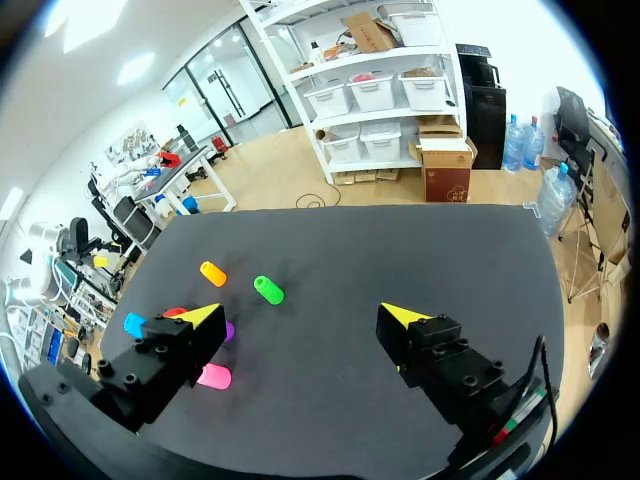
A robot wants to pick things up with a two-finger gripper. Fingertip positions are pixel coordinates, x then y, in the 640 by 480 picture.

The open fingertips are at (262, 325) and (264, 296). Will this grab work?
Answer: No

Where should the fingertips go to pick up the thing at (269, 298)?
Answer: [[260, 302], [280, 281]]

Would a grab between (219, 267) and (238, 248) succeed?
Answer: No

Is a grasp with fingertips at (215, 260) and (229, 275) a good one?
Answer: No

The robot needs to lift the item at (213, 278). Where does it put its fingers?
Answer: [[207, 284], [222, 265]]

